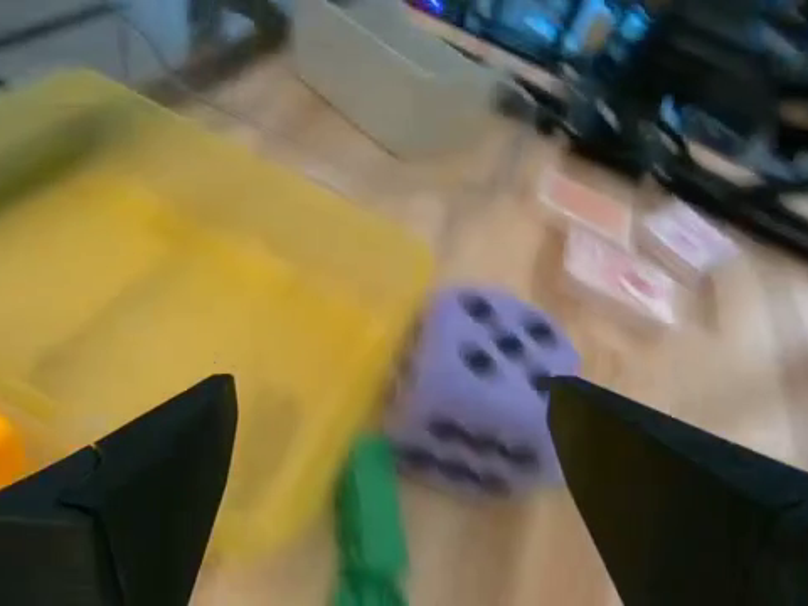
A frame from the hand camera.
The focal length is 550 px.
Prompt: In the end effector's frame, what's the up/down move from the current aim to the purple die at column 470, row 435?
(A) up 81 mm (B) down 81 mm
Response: B

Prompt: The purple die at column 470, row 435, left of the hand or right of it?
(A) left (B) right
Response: B

